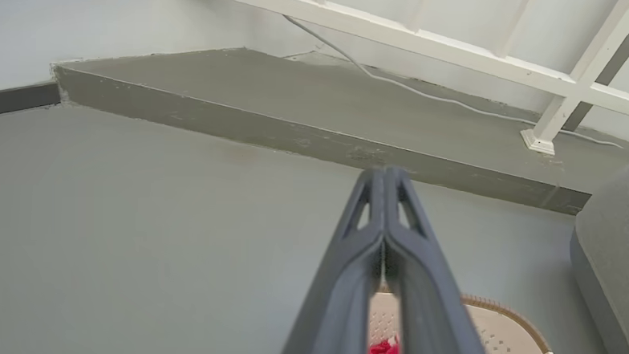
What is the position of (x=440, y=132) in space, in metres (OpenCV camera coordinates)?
(0.271, -0.096, 0.815)

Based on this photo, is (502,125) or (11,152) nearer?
(11,152)

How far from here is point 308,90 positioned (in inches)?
32.36

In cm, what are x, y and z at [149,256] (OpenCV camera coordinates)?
(-22.0, 10.6, 56.4)

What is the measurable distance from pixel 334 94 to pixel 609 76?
0.725 meters

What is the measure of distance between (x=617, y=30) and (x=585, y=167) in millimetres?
326

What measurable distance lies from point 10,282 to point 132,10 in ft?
1.524

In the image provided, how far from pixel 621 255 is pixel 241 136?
2.163ft

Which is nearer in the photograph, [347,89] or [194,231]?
[194,231]

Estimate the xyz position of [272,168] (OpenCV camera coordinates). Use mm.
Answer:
(-75, -16, 733)

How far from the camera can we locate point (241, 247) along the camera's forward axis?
0.602 metres

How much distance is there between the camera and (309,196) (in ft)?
2.306

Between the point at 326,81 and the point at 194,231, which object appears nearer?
the point at 194,231

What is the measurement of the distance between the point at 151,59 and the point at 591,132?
1109 mm

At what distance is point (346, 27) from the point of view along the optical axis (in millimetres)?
725

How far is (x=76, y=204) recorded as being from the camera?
1.970 feet

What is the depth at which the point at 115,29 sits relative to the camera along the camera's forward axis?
2.348ft

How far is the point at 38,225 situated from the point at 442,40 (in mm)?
717

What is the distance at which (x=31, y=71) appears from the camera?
68.4 cm

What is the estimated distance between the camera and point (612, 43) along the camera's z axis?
2.235ft

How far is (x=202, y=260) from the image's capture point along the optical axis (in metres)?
0.575
